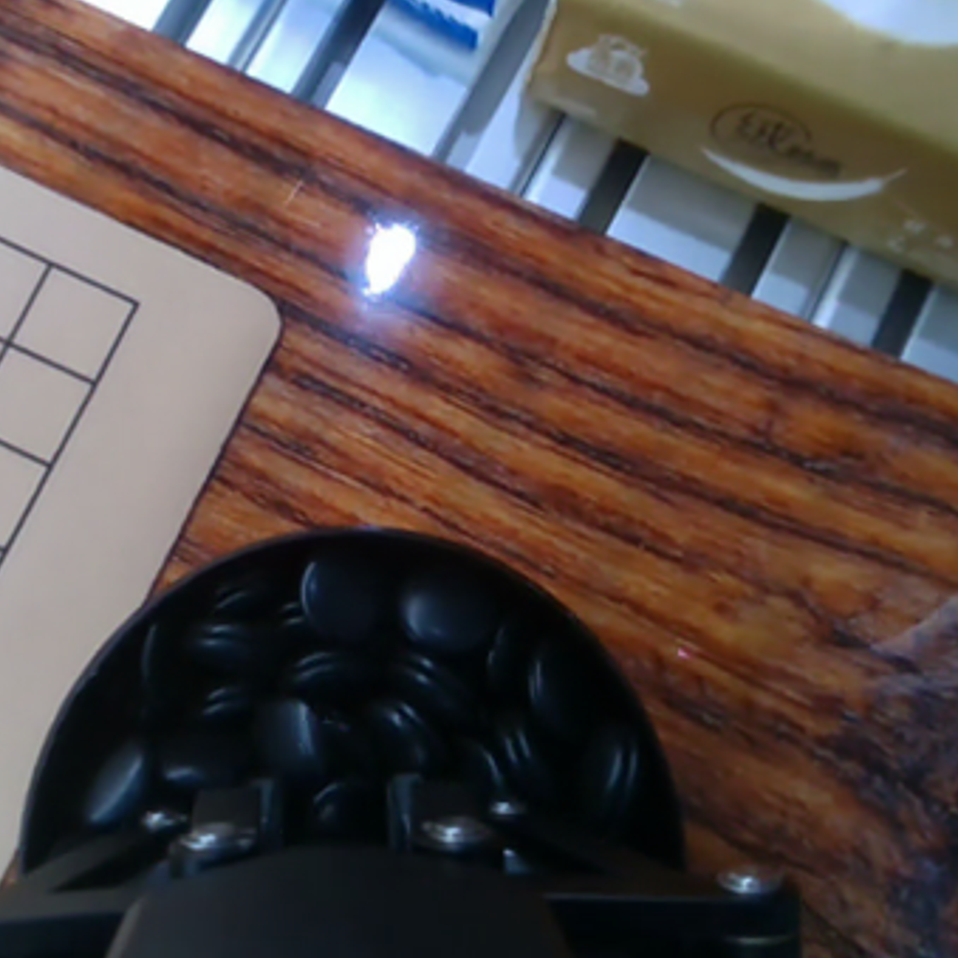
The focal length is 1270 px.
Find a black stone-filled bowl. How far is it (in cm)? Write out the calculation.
Position in the image: (346, 659)
Endpoints: (65, 701), (633, 698)
Apparent size = √((633 − 65)² + (701 − 698)²) = 568 px
Actual size ≈ 11.2 cm
Distance from the camera = focal length × actual size ÷ apparent size = 1270 × 11.2 ÷ 568 = 25.0 cm
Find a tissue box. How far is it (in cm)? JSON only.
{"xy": [919, 105], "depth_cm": 27.5}
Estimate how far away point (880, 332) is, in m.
0.324
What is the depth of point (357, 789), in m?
0.255
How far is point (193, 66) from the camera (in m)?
0.329
